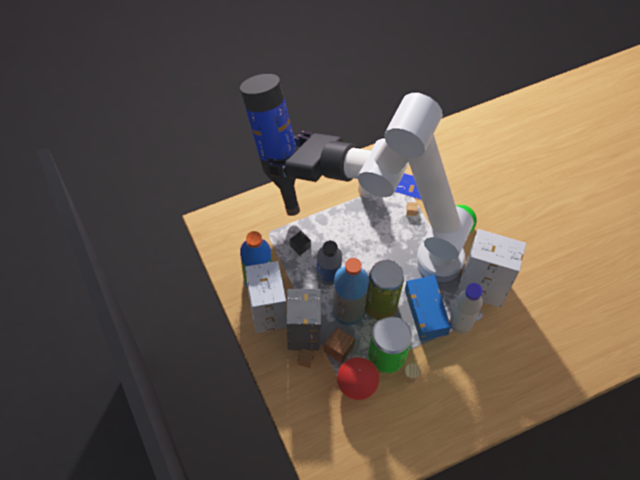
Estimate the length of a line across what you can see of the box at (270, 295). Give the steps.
Actual size ≈ 6.3 cm
Edges: (250, 299), (284, 294)
Apparent size = sqrt((284 - 250)^2 + (299 - 294)^2) = 34 px
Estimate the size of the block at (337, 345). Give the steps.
Actual size ≈ 5.0 cm
Edges: (331, 355), (346, 334)
Apparent size = sqrt((346 - 331)^2 + (355 - 334)^2) = 26 px
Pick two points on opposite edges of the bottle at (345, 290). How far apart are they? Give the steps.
Actual size ≈ 5.9 cm
Edges: (334, 289), (366, 292)
Apparent size = sqrt((366 - 334)^2 + (292 - 289)^2) = 32 px
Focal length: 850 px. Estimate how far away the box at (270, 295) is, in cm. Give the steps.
Depth = focal length * actual size / apparent size = 850 * 6.3 / 34 = 157.5 cm
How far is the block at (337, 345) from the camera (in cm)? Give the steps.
Depth = focal length * actual size / apparent size = 850 * 5.0 / 26 = 163.5 cm
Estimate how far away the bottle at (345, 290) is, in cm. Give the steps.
Depth = focal length * actual size / apparent size = 850 * 5.9 / 32 = 156.7 cm
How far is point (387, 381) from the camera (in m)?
1.629
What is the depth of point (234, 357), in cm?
230.5
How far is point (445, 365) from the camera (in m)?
1.647
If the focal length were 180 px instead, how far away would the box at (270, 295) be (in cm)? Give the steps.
Depth = focal length * actual size / apparent size = 180 * 6.3 / 34 = 33.4 cm
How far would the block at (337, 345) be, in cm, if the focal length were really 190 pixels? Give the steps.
Depth = focal length * actual size / apparent size = 190 * 5.0 / 26 = 36.5 cm
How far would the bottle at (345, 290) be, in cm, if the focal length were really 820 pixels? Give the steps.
Depth = focal length * actual size / apparent size = 820 * 5.9 / 32 = 151.2 cm
